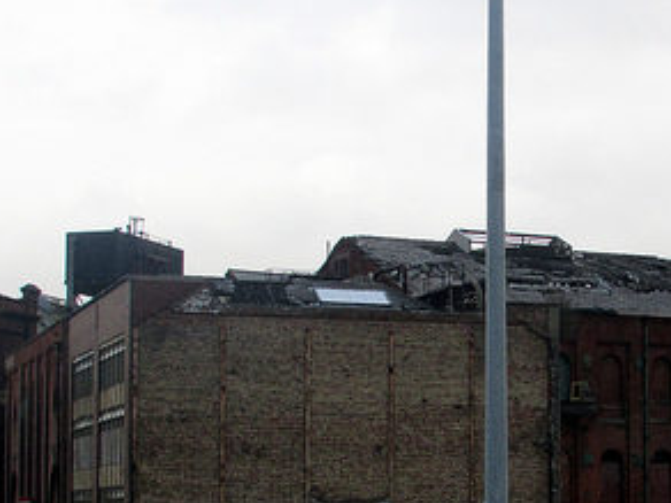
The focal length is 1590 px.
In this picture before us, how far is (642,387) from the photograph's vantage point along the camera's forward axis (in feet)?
214

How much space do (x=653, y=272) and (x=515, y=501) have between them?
25792mm

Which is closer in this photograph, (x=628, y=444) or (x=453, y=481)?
(x=453, y=481)

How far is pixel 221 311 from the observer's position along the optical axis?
157ft

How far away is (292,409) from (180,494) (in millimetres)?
4249

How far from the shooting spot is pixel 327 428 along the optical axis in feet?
158

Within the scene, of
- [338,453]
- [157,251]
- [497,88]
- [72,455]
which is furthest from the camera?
[157,251]

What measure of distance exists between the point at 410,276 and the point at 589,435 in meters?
9.81

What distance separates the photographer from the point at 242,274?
230 ft

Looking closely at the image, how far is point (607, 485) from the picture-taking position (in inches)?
2539

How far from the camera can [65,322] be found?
194 ft

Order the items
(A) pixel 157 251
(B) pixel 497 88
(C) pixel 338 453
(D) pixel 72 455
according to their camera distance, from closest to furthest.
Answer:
(B) pixel 497 88
(C) pixel 338 453
(D) pixel 72 455
(A) pixel 157 251

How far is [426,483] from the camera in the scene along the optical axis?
1925 inches

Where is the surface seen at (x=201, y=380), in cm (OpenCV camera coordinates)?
(-400, 385, 4766)

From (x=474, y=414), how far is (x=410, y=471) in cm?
281

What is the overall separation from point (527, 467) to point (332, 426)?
667 cm

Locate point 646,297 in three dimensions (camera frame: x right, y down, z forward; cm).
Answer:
(1357, 198, 6846)

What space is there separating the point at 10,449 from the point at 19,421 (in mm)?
3182

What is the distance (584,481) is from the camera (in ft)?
209

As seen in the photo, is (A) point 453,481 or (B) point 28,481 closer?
(A) point 453,481

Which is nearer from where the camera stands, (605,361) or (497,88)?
(497,88)

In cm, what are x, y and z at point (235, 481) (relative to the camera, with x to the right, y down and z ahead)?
(-298, 684, 4728)

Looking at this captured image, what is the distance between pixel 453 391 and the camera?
163 feet
